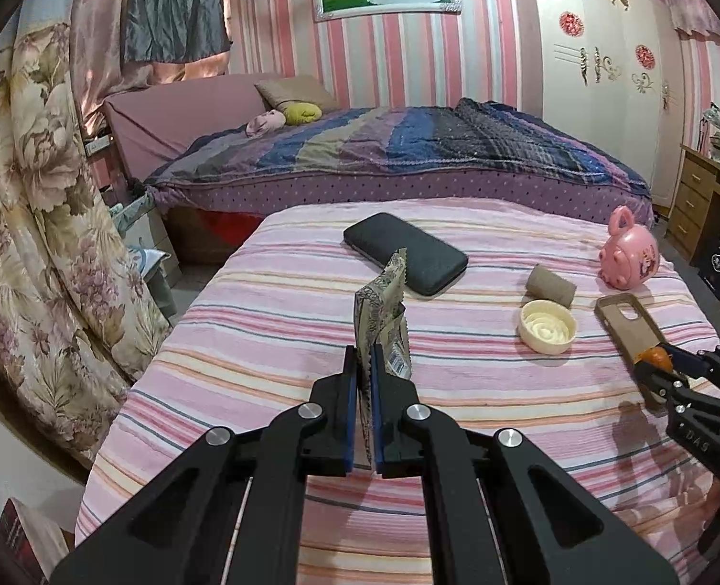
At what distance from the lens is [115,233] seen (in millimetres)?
337

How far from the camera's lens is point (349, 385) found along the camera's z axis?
0.296ft

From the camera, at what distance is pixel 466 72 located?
6.430 feet

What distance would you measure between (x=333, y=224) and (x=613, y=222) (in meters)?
0.391

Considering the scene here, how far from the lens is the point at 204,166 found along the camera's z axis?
1.026m

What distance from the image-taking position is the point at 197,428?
195mm

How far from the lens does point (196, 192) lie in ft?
3.325

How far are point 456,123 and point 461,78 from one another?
1.496 metres

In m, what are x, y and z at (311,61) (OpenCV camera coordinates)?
(-0.478, -2.212, 2.173)

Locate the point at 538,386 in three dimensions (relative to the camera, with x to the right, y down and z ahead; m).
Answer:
(0.146, 0.079, 0.202)

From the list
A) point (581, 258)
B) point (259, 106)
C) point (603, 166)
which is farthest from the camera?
point (259, 106)

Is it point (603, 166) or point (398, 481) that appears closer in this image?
point (398, 481)

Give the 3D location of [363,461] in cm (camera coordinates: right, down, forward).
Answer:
(0.2, 10.8, 16.6)

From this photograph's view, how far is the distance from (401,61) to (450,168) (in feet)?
6.989

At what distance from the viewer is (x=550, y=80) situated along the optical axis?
135.9cm

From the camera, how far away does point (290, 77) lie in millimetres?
2293

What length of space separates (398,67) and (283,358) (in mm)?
2801

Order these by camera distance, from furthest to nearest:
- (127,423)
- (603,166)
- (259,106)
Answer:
(259,106), (603,166), (127,423)

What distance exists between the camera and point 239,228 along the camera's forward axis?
3.619ft

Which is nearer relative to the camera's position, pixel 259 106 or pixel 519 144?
pixel 519 144

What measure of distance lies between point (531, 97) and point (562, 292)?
8.097ft

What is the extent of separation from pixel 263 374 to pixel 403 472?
0.200 meters
